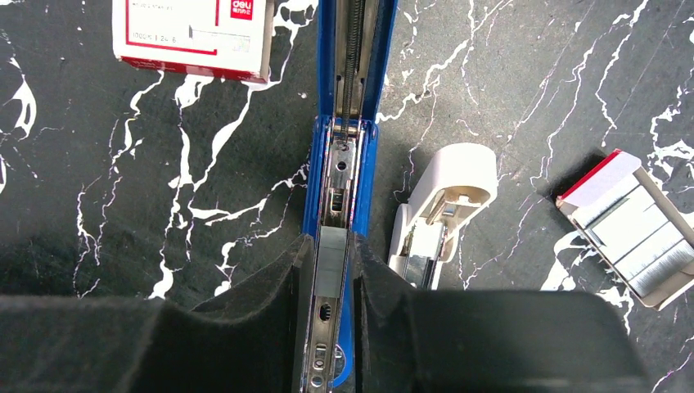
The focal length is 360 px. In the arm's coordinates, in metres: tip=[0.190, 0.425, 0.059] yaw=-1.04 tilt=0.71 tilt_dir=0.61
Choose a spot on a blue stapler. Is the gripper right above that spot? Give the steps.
Blue stapler: pixel (348, 49)
Where the gripper would land: (331, 234)
Gap right in the picture ≈ 0.010 m
Gap up in the picture ≈ 0.072 m
Picture right, in the arm's axes = (cos(yaw), sin(yaw)) = (cos(-1.04), sin(-1.04)) = (0.506, -0.862)
Picture up, in the arm's axes = (-sin(yaw), cos(yaw)) = (0.862, 0.506)
Move = gap right × picture right + gap up × picture up = 0.010 × (0.506, -0.862) + 0.072 × (0.862, 0.506) = (0.067, 0.028) m
New position = tip + move = (0.190, 0.425) + (0.067, 0.028) = (0.257, 0.453) m
Length of the move = √(0.067² + 0.028²) = 0.073 m
Lined up (within 0.02 m)? 0.073 ≥ 0.02, so no
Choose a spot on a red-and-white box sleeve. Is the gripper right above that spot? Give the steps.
Red-and-white box sleeve: pixel (193, 36)
Where the gripper would land: (331, 234)
Gap right in the picture ≈ -0.063 m
Gap up in the picture ≈ 0.089 m
Picture right, in the arm's axes = (cos(yaw), sin(yaw)) = (cos(-1.04), sin(-1.04)) = (0.506, -0.862)
Picture up, in the arm's axes = (-sin(yaw), cos(yaw)) = (0.862, 0.506)
Move = gap right × picture right + gap up × picture up = -0.063 × (0.506, -0.862) + 0.089 × (0.862, 0.506) = (0.045, 0.099) m
New position = tip + move = (0.190, 0.425) + (0.045, 0.099) = (0.235, 0.524) m
Length of the move = √(0.045² + 0.099²) = 0.109 m
Lined up (within 0.02 m)? 0.109 ≥ 0.02, so no
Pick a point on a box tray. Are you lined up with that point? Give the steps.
Box tray: pixel (629, 237)
Where the gripper would land: (331, 234)
Gap right in the picture ≈ 0.150 m
Gap up in the picture ≈ -0.007 m
Picture right, in the arm's axes = (cos(yaw), sin(yaw)) = (cos(-1.04), sin(-1.04)) = (0.506, -0.862)
Picture up, in the arm's axes = (-sin(yaw), cos(yaw)) = (0.862, 0.506)
Move = gap right × picture right + gap up × picture up = 0.150 × (0.506, -0.862) + (-0.007) × (0.862, 0.506) = (0.070, -0.133) m
New position = tip + move = (0.190, 0.425) + (0.070, -0.133) = (0.260, 0.292) m
Length of the move = √(0.070² + (-0.133)²) = 0.150 m
Lined up (within 0.02 m)? 0.150 ≥ 0.02, so no
